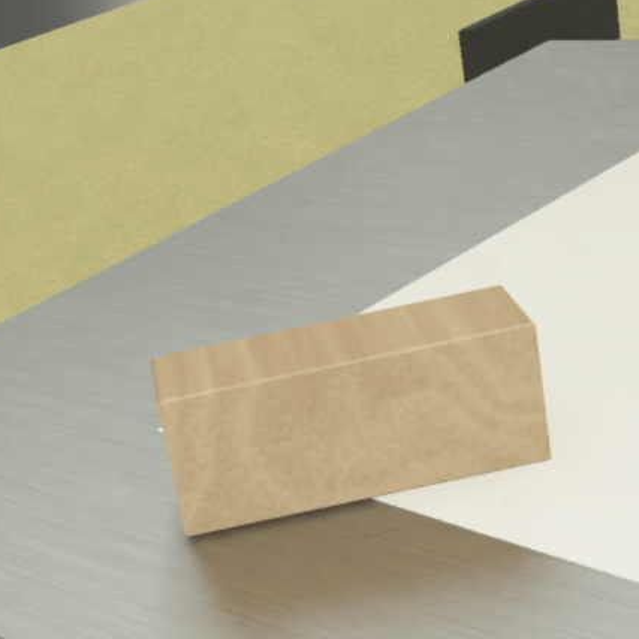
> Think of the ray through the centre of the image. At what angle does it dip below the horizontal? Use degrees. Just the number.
22
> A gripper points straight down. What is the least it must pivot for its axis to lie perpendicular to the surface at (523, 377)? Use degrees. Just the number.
90
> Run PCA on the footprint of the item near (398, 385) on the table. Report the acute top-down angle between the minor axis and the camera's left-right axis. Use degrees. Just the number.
84
